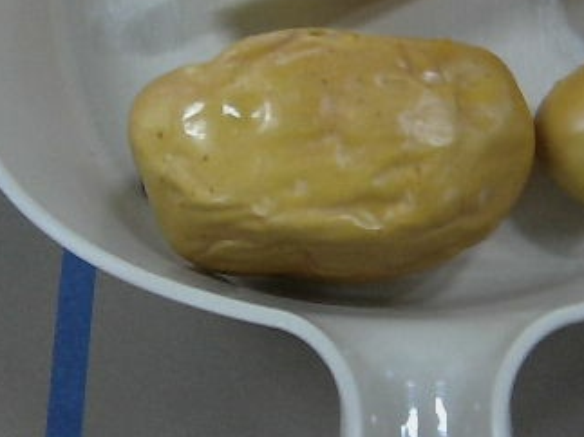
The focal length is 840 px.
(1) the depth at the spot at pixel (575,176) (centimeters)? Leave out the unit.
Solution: 19.0
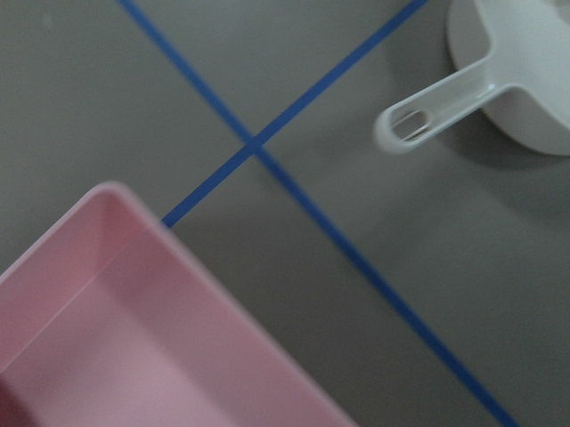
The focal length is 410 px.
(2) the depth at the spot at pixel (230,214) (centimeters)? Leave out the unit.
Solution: 34.5
